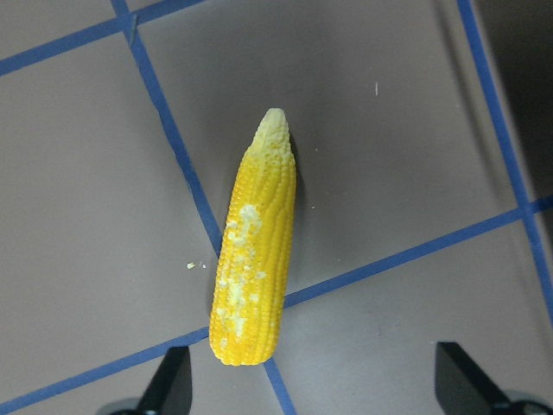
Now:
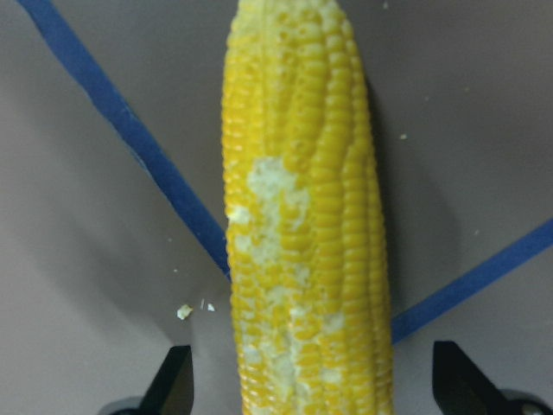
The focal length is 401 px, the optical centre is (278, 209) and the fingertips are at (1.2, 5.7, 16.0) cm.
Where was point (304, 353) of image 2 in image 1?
[245, 285]
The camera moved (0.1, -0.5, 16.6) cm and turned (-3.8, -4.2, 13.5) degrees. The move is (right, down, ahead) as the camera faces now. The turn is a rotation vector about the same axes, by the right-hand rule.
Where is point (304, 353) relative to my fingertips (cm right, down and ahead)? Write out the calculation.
In image 1: (245, 285)
Lens distortion: small
Without the rotation = (245, 285) rotated by (3.8, 4.2, -13.5) degrees = (290, 260)
Disparity in y = 260 - 353 = -93 px
Pixels from centre = 260 - 209 = 51 px
Depth = (focal length * move down - pixels from centre * move ahead) / disparity = (401 * (-0.5) - 51 * 16.6) / (-93) = (-200.5 - 846.6) / (-93) = -1047.1 / (-93) = 11.3 cm
Right of the camera = (x - centre x) * depth / focal length = (304 - 278) * 11.3 / 401 = 0.7 cm
Down from the camera = (y - centre y) * depth / focal length = (353 - 209) * 11.3 / 401 = 4.1 cm
From the fingertips = (right, down, depth) - fingertips = (0.7, 4.1, 11.3) - (1.2, 5.7, 16.0) = (-0.5, -1.6, -4.7) cm
If I closed now, would that point be between the fingertips? no
